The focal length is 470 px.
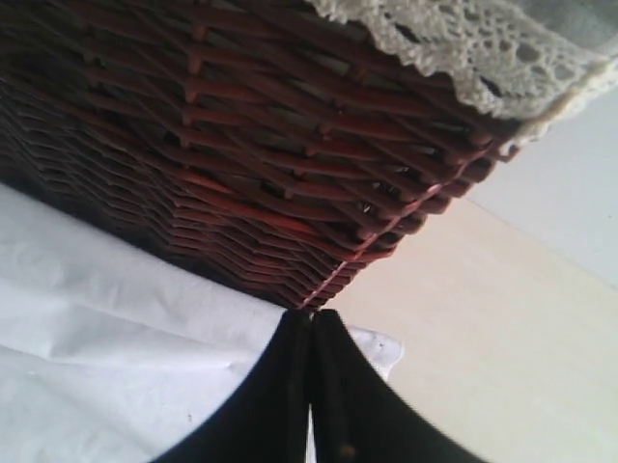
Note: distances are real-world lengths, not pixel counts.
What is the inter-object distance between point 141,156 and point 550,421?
1.427ft

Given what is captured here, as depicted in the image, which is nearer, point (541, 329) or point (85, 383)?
point (85, 383)

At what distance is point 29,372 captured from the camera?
32.1 cm

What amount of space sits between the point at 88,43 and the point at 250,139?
0.202ft

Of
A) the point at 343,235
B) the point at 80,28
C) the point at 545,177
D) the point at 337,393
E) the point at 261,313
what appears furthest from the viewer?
the point at 545,177

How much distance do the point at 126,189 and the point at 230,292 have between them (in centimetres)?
9.9

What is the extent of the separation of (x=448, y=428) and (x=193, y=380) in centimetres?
21.7

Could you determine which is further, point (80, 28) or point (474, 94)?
point (80, 28)

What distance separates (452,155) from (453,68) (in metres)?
0.034

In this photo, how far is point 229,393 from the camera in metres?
0.355

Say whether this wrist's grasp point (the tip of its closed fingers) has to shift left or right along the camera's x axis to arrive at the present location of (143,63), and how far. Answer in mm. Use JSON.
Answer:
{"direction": "left", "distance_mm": 55}

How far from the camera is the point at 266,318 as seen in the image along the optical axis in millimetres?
308

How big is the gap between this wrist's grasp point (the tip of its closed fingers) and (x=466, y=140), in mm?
70

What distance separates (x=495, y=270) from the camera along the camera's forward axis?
0.499m

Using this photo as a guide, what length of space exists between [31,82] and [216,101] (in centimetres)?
9.1

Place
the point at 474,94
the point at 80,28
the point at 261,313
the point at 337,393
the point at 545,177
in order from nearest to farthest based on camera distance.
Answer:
the point at 337,393, the point at 474,94, the point at 80,28, the point at 261,313, the point at 545,177

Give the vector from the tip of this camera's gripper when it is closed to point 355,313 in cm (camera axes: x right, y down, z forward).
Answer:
(4.2, 5.6, 30.5)

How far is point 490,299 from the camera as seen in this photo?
479mm

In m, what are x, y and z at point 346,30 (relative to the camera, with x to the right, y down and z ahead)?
(0.009, -0.044, 0.116)

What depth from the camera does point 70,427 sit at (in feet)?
1.032

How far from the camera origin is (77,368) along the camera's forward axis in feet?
1.086

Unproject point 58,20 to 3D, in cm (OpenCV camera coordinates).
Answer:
(-8.3, -6.4, 16.1)

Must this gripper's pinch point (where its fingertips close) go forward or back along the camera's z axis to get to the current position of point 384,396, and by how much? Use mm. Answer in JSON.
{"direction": "back", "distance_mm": 41}

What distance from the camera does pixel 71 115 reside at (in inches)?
7.97

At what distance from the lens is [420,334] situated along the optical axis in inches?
17.15

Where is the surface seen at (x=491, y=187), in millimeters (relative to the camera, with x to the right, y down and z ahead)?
(193, -26, 501)

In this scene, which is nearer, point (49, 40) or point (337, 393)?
point (337, 393)
